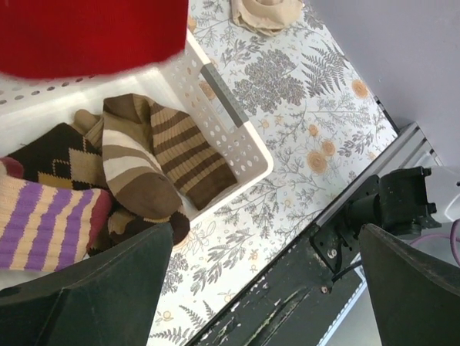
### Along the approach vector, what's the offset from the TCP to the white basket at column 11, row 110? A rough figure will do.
~19 centimeters

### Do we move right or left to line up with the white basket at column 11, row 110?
left

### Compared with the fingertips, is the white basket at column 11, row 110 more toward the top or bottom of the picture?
top

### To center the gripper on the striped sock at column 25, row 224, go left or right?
left

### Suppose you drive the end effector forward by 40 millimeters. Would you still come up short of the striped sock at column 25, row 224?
yep

